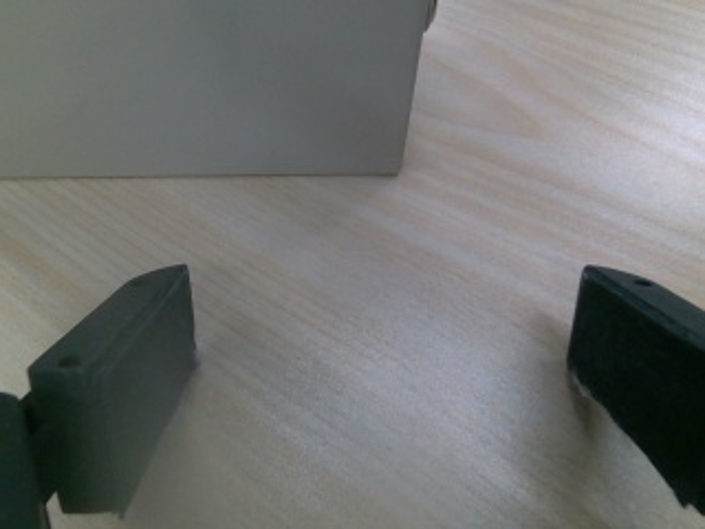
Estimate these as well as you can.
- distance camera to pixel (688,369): 7 cm
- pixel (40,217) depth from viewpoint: 12 cm
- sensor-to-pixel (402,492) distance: 9 cm
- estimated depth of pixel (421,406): 10 cm
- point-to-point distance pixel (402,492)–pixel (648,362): 5 cm
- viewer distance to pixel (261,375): 10 cm
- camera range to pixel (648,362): 7 cm
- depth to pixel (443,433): 10 cm
